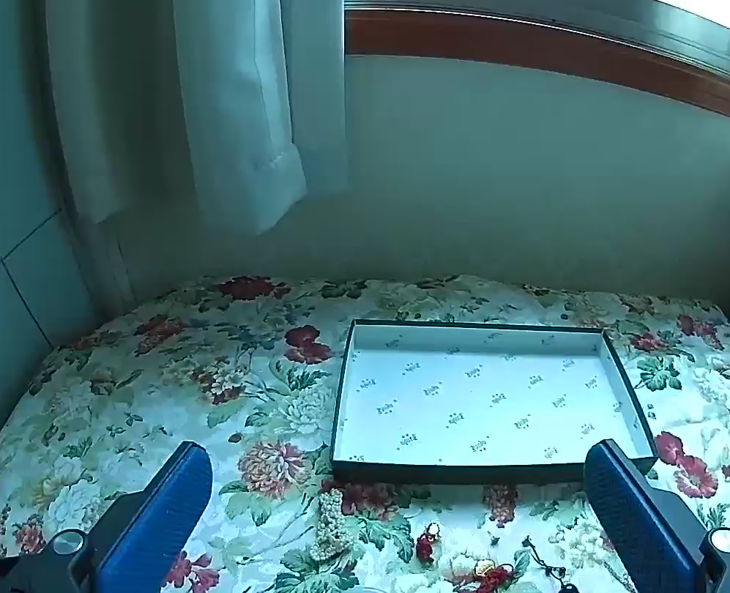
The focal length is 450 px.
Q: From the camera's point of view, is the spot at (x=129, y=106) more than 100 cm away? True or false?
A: False
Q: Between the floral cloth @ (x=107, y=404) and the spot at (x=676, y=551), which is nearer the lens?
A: The spot at (x=676, y=551) sits closer.
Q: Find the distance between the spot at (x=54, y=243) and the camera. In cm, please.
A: I'd estimate 65.5 cm.
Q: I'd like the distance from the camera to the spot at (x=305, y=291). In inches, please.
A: Roughly 27.9 in from the viewpoint.
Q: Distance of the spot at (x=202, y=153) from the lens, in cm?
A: Somewhere near 47.3 cm.
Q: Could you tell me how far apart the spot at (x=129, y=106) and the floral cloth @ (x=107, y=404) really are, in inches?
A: Roughly 16.1 in.
